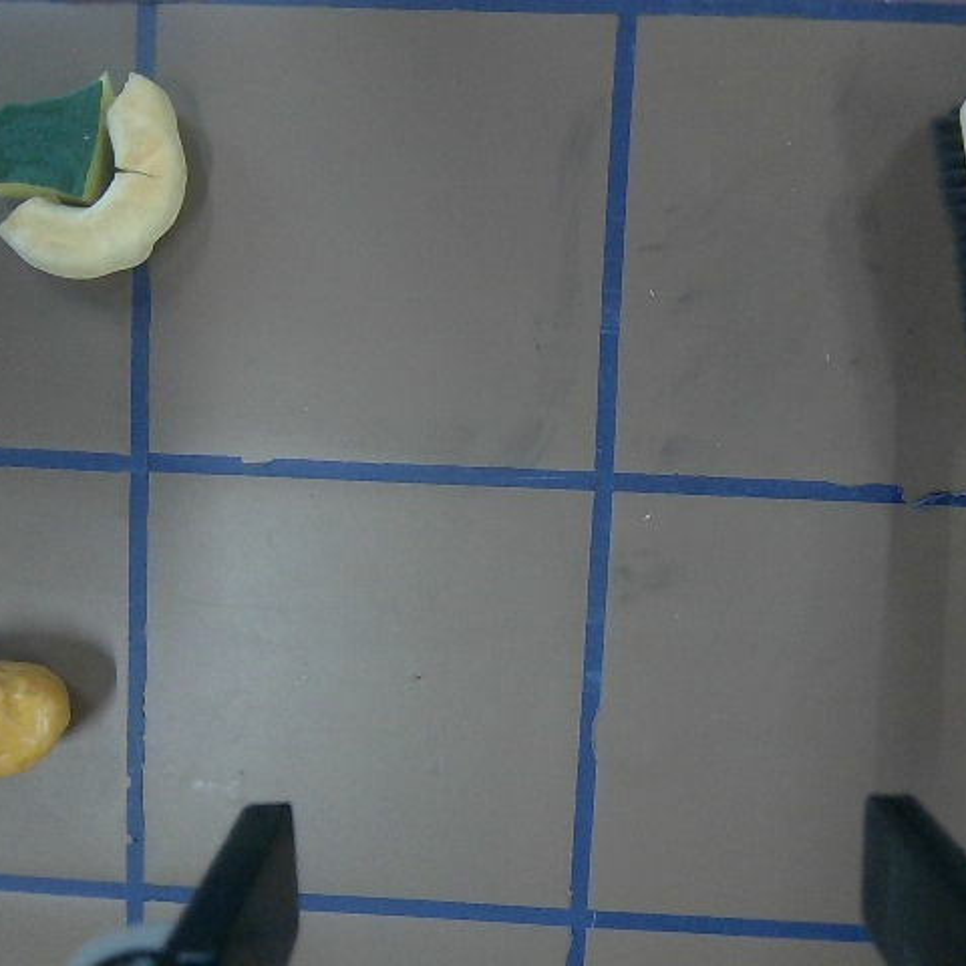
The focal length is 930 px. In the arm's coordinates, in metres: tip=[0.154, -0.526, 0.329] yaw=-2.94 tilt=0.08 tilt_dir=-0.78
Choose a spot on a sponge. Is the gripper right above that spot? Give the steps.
Sponge: at (43, 149)
Spot straight below the gripper: (557, 573)
Error right in the picture ≈ -0.246 m
Error up in the picture ≈ 0.215 m
Picture right, in the arm's axes = (cos(yaw), sin(yaw)) = (cos(-2.94), sin(-2.94)) = (-0.980, -0.200)
Picture up, in the arm's axes = (-sin(yaw), cos(yaw)) = (0.200, -0.980)
Move = error right * picture right + error up * picture up = -0.246 * (-0.980, -0.200) + 0.215 * (0.200, -0.980) = (0.284, -0.162) m
New position = tip + move = (0.154, -0.526) + (0.284, -0.162) = (0.438, -0.688) m
Length of the move = sqrt(0.284^2 + (-0.162)^2) = 0.327 m
Lined up (within 0.02 m)? 0.327 >= 0.02, so no
